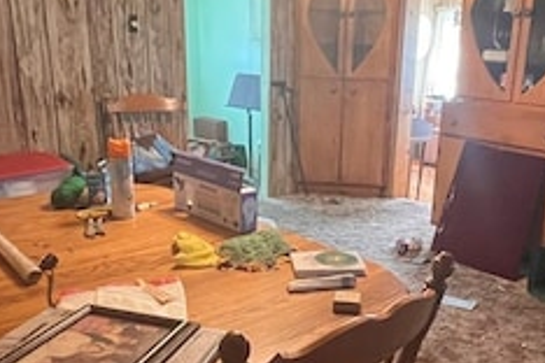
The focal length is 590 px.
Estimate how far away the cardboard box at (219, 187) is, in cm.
187.4
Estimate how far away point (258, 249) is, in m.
1.622
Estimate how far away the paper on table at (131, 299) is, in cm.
133.4
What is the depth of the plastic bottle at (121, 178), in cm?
193.8
